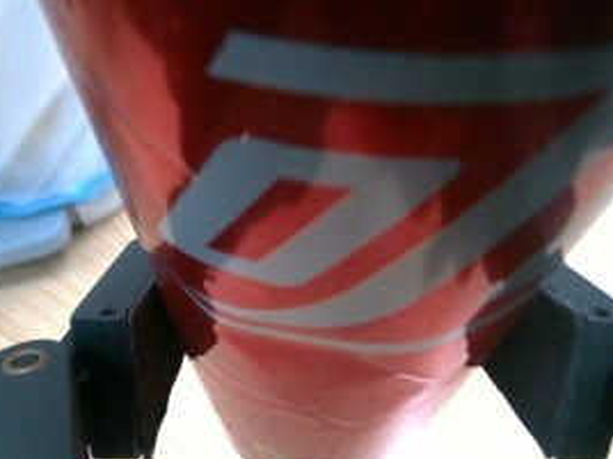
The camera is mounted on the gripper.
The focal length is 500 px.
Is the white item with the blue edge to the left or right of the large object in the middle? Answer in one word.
Left
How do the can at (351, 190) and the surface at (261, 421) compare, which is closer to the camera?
The can at (351, 190).
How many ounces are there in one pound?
16 ounces
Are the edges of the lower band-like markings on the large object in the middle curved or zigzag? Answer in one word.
Curved
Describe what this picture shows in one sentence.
A shiny red can with grey markings is held up close between two black gripper fingers, above a light surface.
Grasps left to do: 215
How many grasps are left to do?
215 grasps
